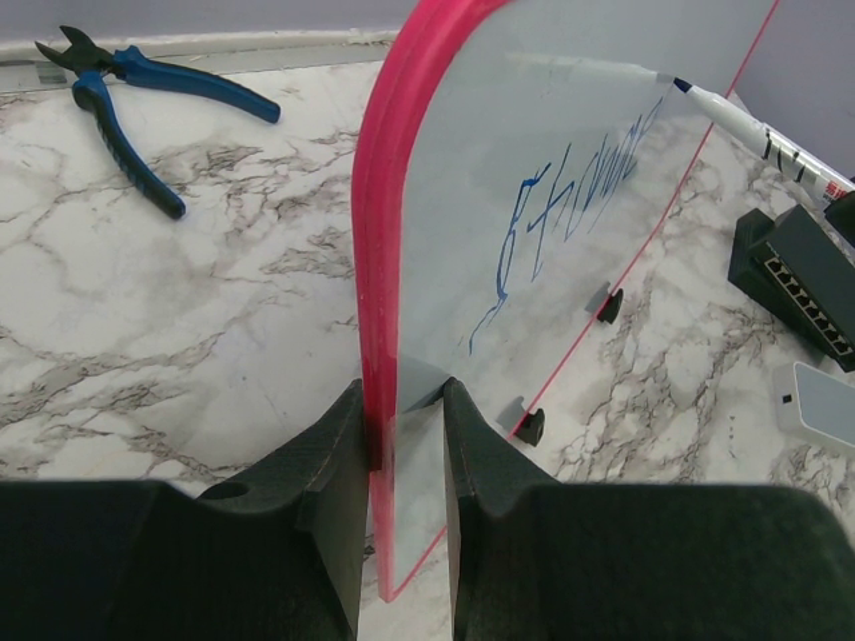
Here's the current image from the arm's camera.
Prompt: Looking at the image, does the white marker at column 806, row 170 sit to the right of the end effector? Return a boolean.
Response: true

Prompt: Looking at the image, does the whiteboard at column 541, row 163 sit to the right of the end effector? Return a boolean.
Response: true

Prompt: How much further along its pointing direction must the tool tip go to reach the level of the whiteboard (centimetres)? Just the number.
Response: 2.4

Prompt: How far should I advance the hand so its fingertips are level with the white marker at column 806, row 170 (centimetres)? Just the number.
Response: 8.3

